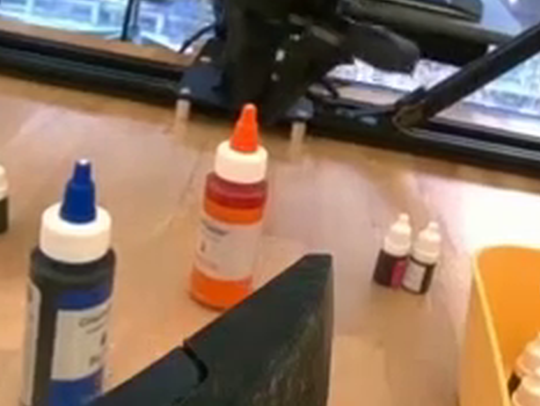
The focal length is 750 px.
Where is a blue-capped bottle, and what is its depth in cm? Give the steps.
Pixel: (73, 258)
Edge pixels: (31, 286), (109, 292)
Size in the image = √((109 − 31)² + (292 − 286)²) = 78 px
Real size ≈ 3.2 cm
Distance from the camera = focal length × real size ÷ size in the image = 750 × 3.2 ÷ 78 = 30.8 cm
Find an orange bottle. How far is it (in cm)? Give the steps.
Pixel: (232, 212)
Edge pixels: (204, 202), (262, 211)
Size in the image = √((262 − 204)² + (211 − 202)²) = 59 px
Real size ≈ 3.2 cm
Distance from the camera = focal length × real size ÷ size in the image = 750 × 3.2 ÷ 59 = 40.7 cm
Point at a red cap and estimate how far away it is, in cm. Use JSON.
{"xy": [244, 135], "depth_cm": 41.2}
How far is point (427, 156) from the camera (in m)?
0.749
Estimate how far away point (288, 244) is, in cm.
53.1
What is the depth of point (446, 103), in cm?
74.6
